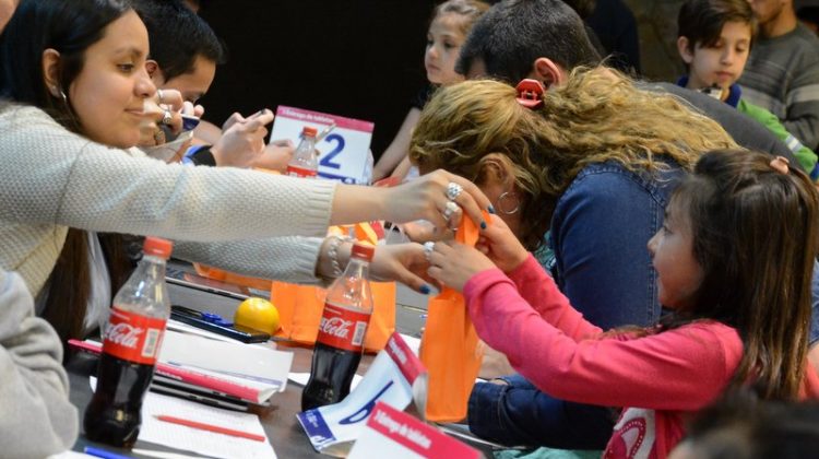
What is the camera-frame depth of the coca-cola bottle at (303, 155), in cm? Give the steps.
Edge pixels: (308, 126), (301, 177)
Real span across the view ≈ 8.6 cm
Span in the image = √((308 - 301)² + (177 - 126)²) = 51 px
Focal length ≈ 3140 px
Depth = focal length × real span / span in the image = 3140 × 8.6 / 51 = 529.5 cm
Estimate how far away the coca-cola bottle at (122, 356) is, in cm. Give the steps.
Edge pixels: (157, 238), (105, 445)
Real span across the view ≈ 25.5 cm
Span in the image = √((157 - 105)² + (445 - 238)²) = 213 px
Depth = focal length × real span / span in the image = 3140 × 25.5 / 213 = 375.9 cm
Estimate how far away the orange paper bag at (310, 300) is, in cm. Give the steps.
Edge pixels: (366, 222), (366, 351)
Real span across the view ≈ 18.9 cm
Span in the image = 351 - 222 = 129 px
Depth = focal length × real span / span in the image = 3140 × 18.9 / 129 = 460.0 cm
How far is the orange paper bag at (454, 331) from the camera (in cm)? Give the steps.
Edge pixels: (463, 216), (463, 420)
Real span across the view ≈ 26.4 cm
Span in the image = 420 - 216 = 204 px
Depth = focal length × real span / span in the image = 3140 × 26.4 / 204 = 406.4 cm
